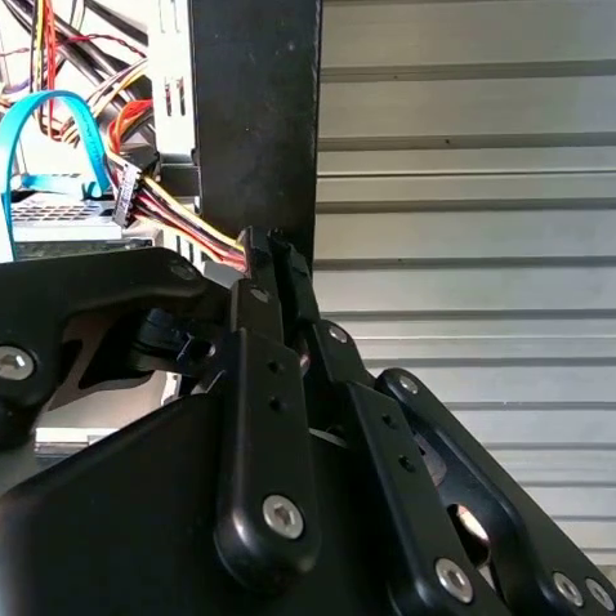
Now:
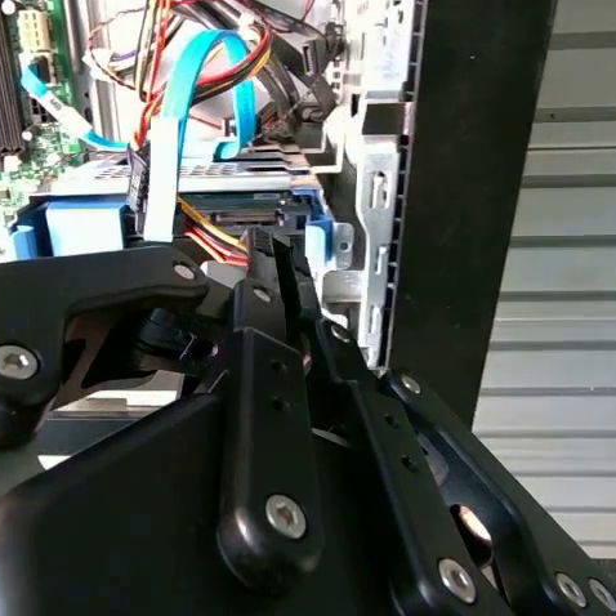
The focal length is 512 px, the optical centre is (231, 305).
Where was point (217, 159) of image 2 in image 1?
[87, 196]
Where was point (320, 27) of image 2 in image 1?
hidden
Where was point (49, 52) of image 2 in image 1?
out of view
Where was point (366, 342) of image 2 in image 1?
hidden
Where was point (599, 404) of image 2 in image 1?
[512, 418]
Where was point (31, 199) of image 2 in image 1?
out of view
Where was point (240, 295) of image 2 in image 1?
on the gripper
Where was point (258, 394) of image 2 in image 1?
on the gripper
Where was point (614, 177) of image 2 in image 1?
[509, 201]
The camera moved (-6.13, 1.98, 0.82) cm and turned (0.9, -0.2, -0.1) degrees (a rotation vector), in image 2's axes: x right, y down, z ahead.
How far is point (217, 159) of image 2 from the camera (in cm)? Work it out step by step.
In image 1: (87, 196)
Lens distortion: small
With the camera's turn undone = (87, 196) rotated by (-0.9, 0.2, 0.1) degrees = (90, 204)
Parallax in x = 90 - 217 = -127 px
Pixels from centre = 90 - 231 = -141 px
Depth = (focal length * move right - pixels from centre * move ahead) / parallax = (512 * (-6.13) - (-141) * 0.82) / (-127) = (-3138.56 - (-115.62)) / (-127) = -3022.94 / (-127) = 23.8 cm
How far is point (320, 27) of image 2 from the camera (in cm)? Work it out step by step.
In image 1: hidden, so can't triangulate
Depth ≈ 28.2 cm
